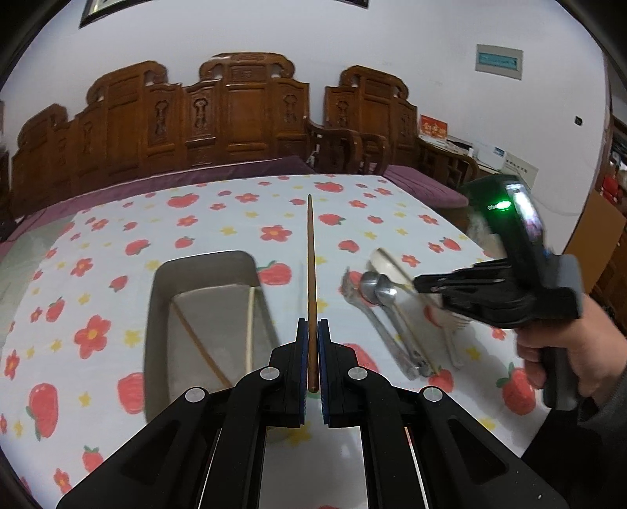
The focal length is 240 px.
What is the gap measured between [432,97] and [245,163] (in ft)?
4.793

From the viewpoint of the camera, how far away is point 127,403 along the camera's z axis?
0.522 ft

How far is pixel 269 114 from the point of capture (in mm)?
1102

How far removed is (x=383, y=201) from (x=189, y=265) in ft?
1.645

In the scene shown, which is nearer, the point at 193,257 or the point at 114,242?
the point at 193,257

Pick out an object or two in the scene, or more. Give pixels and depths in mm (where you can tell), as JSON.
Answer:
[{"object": "desk", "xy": [220, 219], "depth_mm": 445}, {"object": "grey tray", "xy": [204, 274], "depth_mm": 284}, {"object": "dark brown chopstick", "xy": [310, 274]}]

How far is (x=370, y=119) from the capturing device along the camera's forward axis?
4.244 ft

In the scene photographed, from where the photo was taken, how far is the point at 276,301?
0.983 feet

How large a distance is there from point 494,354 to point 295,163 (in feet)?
3.782

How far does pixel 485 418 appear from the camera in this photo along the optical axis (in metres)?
0.179

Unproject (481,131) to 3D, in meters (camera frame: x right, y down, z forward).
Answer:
(1.412, -1.128, 1.412)

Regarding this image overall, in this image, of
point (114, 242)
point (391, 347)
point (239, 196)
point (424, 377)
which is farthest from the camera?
point (239, 196)

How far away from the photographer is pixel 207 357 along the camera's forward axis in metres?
0.223

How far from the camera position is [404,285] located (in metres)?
0.346

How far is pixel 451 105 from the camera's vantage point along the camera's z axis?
137.4 cm

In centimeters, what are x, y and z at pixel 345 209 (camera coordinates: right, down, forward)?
(7.2, -12.8, 52.9)

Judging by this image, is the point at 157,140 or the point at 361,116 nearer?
the point at 157,140

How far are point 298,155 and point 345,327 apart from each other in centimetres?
120.0
